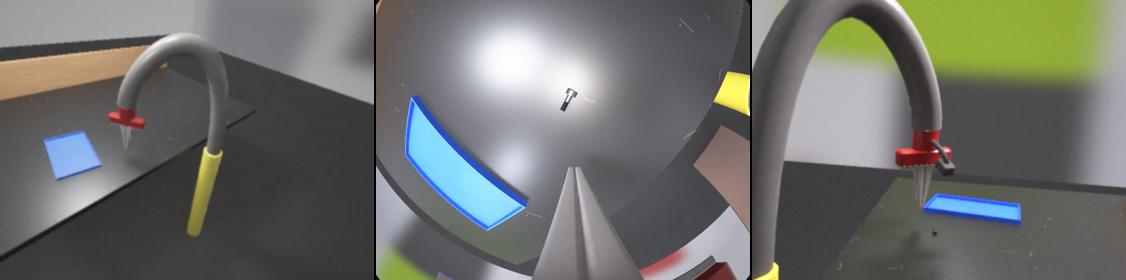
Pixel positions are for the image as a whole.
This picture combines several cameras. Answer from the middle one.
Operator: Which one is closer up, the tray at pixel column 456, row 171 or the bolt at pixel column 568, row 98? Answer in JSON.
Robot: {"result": "bolt"}
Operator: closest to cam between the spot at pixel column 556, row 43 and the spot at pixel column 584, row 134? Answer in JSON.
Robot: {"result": "spot at pixel column 556, row 43"}
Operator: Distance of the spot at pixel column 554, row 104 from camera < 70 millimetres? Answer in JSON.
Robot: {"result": false}
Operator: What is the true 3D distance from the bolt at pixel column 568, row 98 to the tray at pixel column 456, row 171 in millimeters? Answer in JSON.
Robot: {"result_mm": 226}
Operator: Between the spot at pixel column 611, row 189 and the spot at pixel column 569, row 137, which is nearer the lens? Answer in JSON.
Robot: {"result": "spot at pixel column 569, row 137"}
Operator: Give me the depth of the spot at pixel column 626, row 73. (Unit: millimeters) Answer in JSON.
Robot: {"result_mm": 135}
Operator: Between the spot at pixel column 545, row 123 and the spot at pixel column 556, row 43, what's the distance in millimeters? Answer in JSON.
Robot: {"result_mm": 90}
